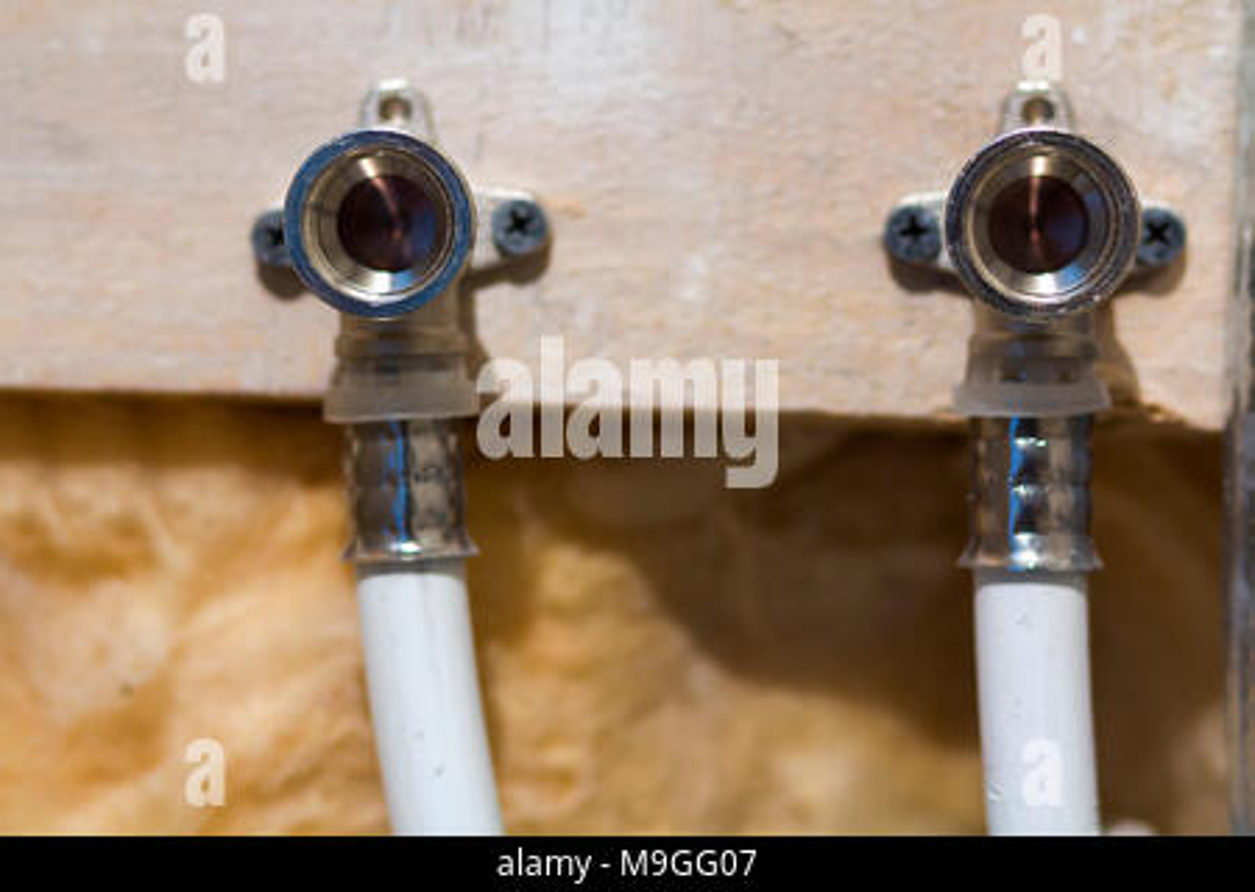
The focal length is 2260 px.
- the white plastic pipe at (x=428, y=701) - width: 0.016 m
- the chrome pipe fitting at (x=1030, y=316) longest dimension: 0.068 m
- depth to the chrome pipe fitting at (x=1030, y=316): 0.304 m
- the chrome pipe fitting at (x=1030, y=316) width (real): 0.040 m
- dist the chrome pipe fitting at (x=1030, y=316) to the white plastic pipe at (x=428, y=701): 0.102 m
- depth of the white plastic pipe at (x=428, y=701): 0.326 m
